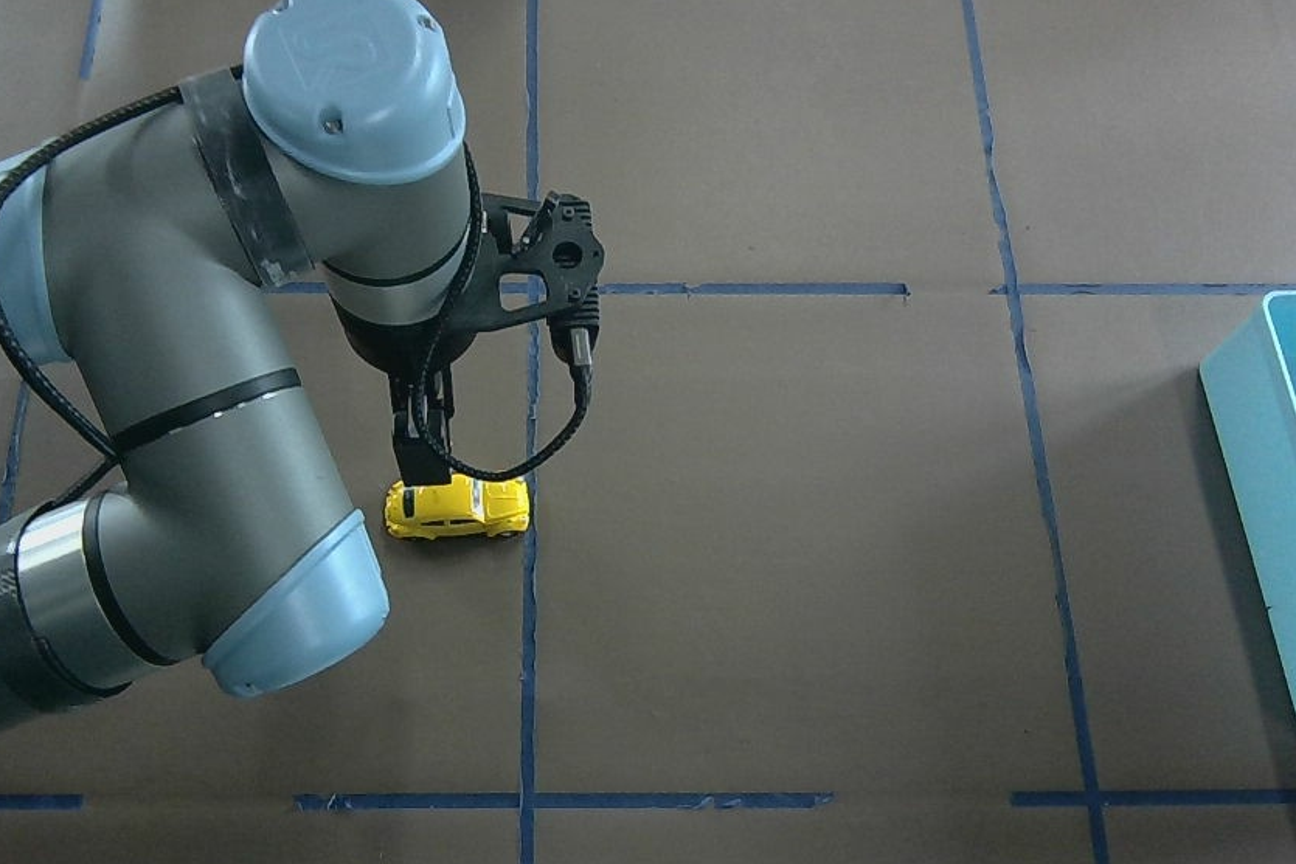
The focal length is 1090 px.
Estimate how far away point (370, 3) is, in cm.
39.5
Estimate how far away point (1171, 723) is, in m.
0.785
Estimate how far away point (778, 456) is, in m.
0.851
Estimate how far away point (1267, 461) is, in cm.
79.3
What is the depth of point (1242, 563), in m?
0.819
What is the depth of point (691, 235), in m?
0.923
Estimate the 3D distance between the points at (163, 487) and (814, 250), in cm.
64.7
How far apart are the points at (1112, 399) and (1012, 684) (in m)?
0.248
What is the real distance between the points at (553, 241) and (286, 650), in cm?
24.3
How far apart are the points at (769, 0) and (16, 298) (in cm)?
80.7
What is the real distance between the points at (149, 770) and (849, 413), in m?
0.584
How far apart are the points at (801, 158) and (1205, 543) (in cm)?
44.2
